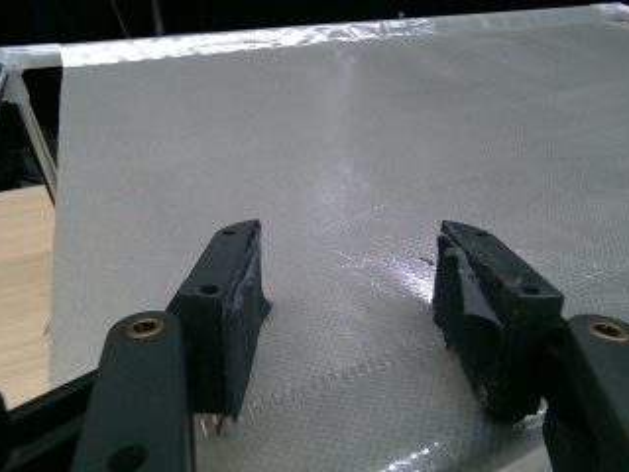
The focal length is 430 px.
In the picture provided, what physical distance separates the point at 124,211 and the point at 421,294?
123 millimetres

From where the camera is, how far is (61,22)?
172.5 centimetres

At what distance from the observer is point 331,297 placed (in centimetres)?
13.4

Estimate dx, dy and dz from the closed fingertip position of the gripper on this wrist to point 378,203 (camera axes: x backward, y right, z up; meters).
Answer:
(-0.073, 0.018, 0.022)

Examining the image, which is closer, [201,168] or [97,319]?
[97,319]

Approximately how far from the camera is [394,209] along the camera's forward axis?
18.3 cm

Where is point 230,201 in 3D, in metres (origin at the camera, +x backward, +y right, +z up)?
(-0.185, -0.036, 0.015)

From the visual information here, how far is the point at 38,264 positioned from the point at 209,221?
0.284 meters

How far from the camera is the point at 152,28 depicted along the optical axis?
1.855m

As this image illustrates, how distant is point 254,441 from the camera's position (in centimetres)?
8.4

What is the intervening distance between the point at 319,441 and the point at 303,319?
0.041 m

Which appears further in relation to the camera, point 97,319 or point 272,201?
point 272,201

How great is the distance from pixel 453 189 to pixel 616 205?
2.85 inches

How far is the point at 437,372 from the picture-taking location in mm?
98

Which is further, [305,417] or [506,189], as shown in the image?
[506,189]

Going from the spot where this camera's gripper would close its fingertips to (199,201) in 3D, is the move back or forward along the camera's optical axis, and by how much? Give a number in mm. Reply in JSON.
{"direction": "forward", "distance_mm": 71}

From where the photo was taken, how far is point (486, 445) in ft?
0.273

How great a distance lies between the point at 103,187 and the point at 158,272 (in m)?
0.068

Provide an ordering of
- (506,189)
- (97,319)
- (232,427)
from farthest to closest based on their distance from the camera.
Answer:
(506,189)
(97,319)
(232,427)

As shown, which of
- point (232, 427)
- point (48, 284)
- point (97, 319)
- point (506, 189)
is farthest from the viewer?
point (48, 284)

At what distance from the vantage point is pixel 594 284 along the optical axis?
0.465ft

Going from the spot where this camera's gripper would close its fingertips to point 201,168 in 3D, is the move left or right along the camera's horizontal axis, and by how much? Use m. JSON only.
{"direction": "left", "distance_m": 0.064}

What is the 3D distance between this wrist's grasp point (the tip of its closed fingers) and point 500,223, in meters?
0.093

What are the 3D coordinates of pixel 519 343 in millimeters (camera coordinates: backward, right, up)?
(-75, 36, -19)

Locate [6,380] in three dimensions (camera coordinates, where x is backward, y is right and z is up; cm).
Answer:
(-28.4, -20.7, -9.7)

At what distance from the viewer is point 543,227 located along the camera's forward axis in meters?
0.176
